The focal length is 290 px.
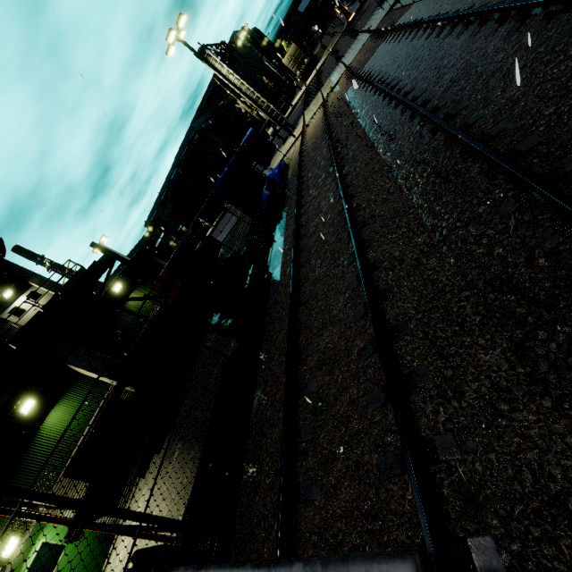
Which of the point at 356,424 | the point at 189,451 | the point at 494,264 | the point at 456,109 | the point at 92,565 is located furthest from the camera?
the point at 92,565

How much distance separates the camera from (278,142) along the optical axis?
33.3m

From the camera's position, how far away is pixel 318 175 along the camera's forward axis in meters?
11.1

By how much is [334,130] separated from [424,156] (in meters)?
8.01

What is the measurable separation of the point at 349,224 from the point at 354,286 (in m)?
1.65

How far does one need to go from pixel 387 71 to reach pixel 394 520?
42.9 feet

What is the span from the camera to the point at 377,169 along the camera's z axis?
723 centimetres

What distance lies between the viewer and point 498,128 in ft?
14.0

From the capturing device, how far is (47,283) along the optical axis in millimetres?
20875

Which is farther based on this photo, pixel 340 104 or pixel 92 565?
pixel 340 104

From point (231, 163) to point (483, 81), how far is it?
10560 mm

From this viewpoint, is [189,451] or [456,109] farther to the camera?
[189,451]

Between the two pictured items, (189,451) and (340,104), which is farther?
(340,104)

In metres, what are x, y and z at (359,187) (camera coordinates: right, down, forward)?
(1.90, -2.55, 7.37)

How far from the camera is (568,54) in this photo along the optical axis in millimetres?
3896

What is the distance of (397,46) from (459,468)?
46.6 feet

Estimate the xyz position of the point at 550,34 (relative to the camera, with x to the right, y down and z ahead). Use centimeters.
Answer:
(405, -386, 439)

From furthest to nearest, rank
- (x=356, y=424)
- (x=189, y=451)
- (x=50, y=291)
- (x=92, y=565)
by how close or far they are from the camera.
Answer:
(x=50, y=291) > (x=92, y=565) > (x=189, y=451) > (x=356, y=424)

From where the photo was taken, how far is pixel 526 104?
4082mm

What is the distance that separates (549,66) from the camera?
411 cm

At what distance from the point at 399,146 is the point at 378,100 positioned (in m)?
4.07

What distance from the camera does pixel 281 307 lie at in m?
7.83

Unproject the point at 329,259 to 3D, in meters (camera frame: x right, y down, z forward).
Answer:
(1.03, -0.62, 6.77)
